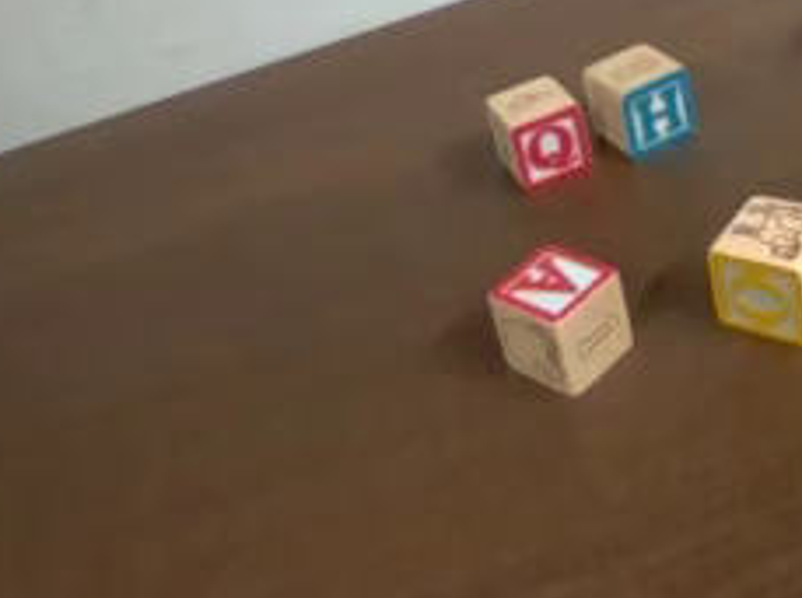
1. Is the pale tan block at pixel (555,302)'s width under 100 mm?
Yes.
